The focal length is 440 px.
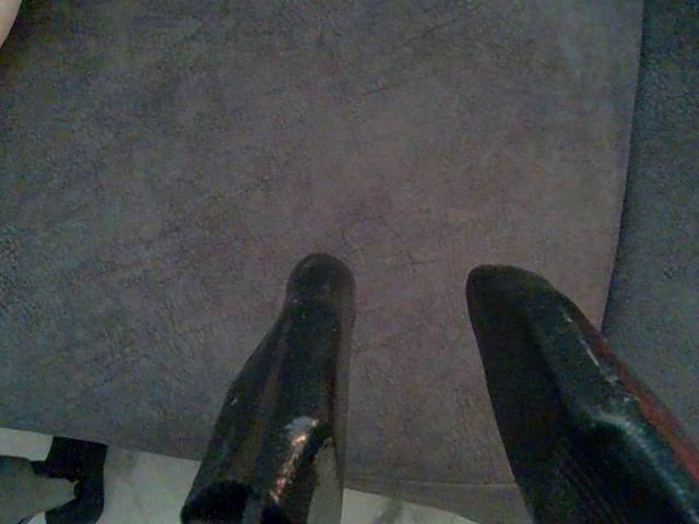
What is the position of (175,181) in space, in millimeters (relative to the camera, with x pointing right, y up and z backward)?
(-92, 38, -234)

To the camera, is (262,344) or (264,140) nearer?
(262,344)

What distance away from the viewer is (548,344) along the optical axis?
0.218 ft

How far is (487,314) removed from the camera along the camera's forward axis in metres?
0.09

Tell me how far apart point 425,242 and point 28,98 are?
0.23 m

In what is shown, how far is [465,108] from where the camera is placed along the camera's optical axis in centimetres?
25.8

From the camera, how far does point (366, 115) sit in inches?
9.78

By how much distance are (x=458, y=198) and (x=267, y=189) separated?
105 mm

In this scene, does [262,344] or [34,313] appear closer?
[262,344]

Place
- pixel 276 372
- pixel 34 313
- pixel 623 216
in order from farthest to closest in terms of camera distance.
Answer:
pixel 623 216 > pixel 34 313 > pixel 276 372

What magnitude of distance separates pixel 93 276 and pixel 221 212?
74 millimetres

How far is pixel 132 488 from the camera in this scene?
0.65 metres

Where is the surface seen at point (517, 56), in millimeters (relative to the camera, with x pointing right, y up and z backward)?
(103, 121, -272)

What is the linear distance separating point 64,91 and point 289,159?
12.8cm

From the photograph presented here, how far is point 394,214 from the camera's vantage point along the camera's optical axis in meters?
0.24

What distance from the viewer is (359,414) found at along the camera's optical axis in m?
0.24

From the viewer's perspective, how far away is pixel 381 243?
0.24 meters

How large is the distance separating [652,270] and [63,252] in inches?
13.27

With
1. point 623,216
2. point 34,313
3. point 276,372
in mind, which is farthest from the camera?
point 623,216

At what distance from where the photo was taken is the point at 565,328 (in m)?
0.07

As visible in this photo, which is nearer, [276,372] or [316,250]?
[276,372]

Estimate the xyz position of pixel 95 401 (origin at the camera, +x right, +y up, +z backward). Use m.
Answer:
(-0.136, -0.080, -0.237)

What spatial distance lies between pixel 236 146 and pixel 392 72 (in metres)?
0.10
